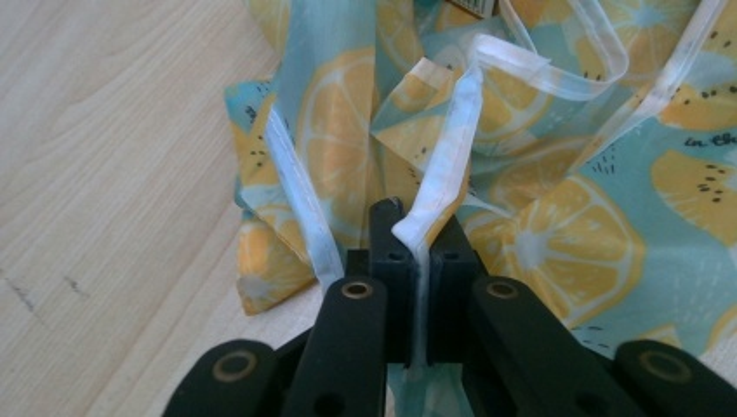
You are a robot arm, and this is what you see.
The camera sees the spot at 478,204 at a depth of 124 millimetres.
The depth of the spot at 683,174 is 99 millimetres.
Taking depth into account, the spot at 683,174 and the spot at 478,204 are 54 millimetres apart.
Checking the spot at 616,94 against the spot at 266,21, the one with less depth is the spot at 616,94.
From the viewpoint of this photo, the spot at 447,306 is 80 millimetres away.
